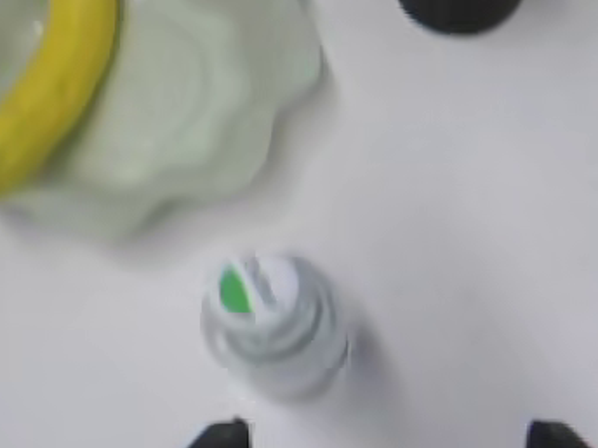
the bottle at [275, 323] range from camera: 0.286 m
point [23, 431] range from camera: 0.452 m
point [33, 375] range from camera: 0.460 m
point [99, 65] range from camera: 0.488 m
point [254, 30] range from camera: 0.491 m
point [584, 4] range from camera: 0.498 m
